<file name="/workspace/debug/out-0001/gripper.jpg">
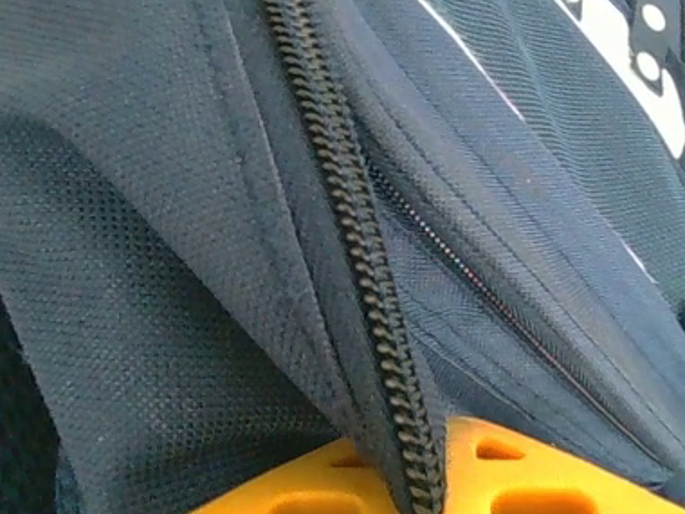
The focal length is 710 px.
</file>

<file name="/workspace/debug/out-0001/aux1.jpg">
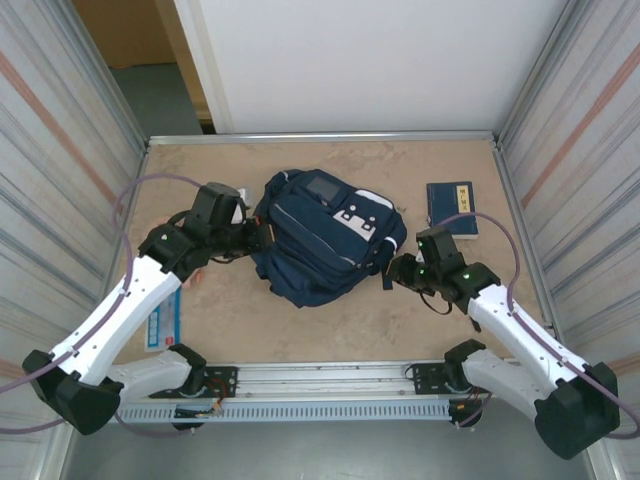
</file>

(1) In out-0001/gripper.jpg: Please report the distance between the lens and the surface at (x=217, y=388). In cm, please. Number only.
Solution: 9.1
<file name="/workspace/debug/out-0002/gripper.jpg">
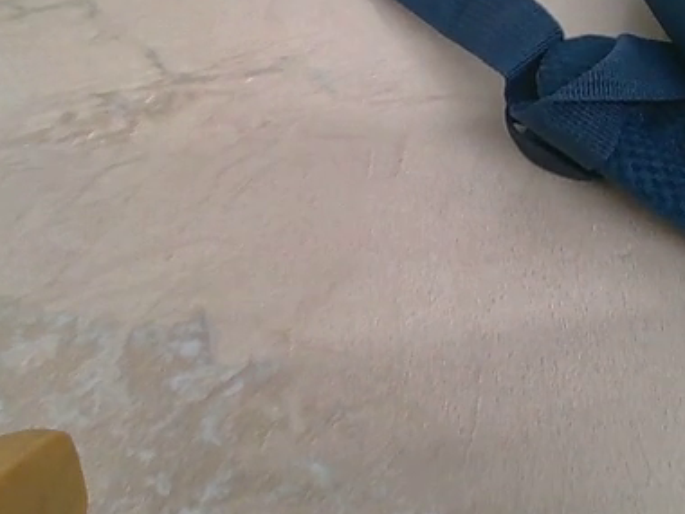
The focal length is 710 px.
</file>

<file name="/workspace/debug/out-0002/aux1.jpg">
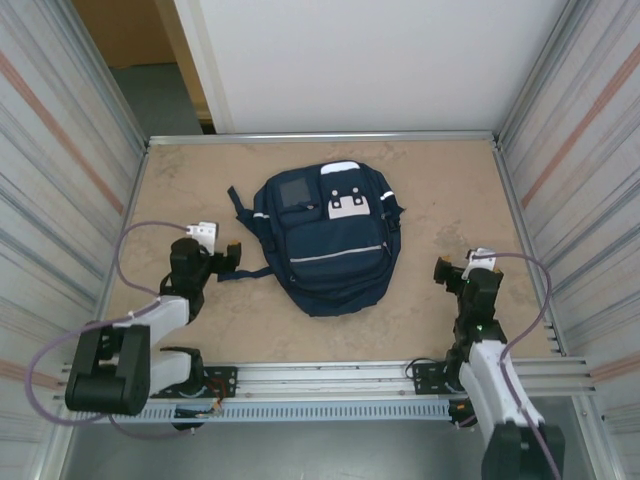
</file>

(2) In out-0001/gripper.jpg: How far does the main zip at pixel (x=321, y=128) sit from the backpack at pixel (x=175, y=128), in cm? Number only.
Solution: 1.7
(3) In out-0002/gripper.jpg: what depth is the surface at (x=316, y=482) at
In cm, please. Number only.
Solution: 17.0
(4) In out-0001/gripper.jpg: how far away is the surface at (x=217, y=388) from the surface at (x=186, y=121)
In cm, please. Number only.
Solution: 3.3
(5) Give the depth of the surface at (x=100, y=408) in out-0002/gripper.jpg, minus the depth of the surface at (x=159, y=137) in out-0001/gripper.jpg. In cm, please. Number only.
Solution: 10.8
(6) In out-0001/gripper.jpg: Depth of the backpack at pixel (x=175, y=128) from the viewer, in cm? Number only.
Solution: 7.9
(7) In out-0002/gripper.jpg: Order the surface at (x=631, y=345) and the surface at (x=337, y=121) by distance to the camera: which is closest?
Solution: surface at (x=631, y=345)
